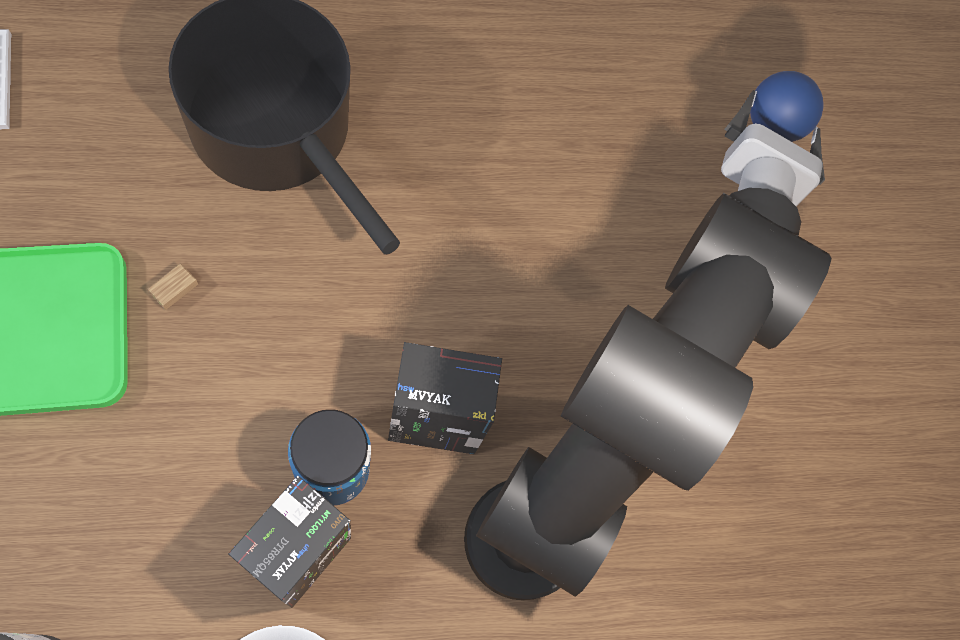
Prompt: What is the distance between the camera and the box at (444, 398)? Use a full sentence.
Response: The estimated depth of the box at (444, 398) from the camera is 38 inches.

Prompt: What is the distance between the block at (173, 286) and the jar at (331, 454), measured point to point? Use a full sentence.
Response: Measured point to point, the block at (173, 286) and the jar at (331, 454) are 12 inches apart.

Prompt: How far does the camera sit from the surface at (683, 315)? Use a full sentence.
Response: The surface at (683, 315) appears at a camera distance of 30 inches.

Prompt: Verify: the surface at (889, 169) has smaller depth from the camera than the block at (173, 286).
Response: No

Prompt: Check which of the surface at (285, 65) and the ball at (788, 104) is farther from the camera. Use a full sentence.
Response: From the camera's viewpoint, the farther of the surface at (285, 65) and the ball at (788, 104) is the surface at (285, 65).

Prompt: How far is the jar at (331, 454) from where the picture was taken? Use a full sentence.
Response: From the lens, the jar at (331, 454) is about 39 inches away.

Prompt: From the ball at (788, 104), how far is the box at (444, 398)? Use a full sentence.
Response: The ball at (788, 104) and the box at (444, 398) sit about 18 inches from each other.

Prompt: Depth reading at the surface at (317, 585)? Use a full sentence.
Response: From where the picture was taken, the surface at (317, 585) is about 42 inches away.

